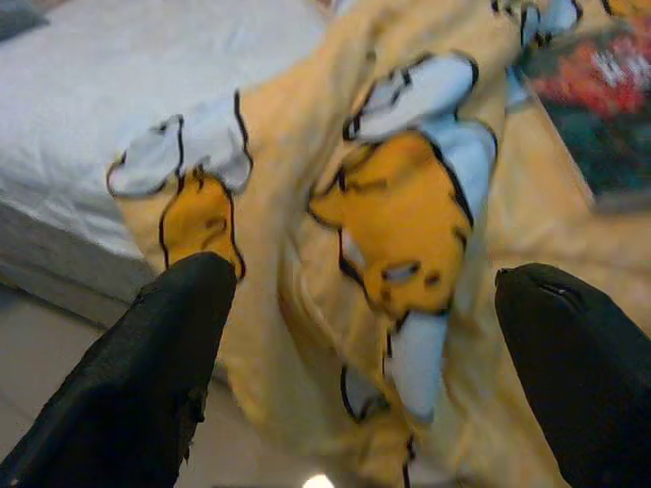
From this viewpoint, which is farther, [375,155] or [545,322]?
[375,155]

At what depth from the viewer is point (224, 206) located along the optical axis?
1.296ft

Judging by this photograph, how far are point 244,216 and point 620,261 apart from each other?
0.940 ft

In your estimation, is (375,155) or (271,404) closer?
(375,155)

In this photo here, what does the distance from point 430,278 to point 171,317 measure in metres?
0.24

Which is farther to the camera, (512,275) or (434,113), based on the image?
(434,113)

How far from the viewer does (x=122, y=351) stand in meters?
0.06

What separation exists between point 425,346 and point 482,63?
0.788 ft

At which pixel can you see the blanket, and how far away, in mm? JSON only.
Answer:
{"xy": [397, 215], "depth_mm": 306}

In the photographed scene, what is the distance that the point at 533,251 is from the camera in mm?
294

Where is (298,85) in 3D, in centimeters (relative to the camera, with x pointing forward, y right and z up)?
(39.0, -2.8, 15.0)

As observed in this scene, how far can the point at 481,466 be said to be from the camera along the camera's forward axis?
32.7cm

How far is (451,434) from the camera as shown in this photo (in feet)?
1.09

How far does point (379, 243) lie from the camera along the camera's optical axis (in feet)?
1.02

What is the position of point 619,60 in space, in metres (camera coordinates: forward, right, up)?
(0.365, 0.254, 0.163)

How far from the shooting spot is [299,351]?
41.8 centimetres

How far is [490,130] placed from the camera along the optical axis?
332 mm

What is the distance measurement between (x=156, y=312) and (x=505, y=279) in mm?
78
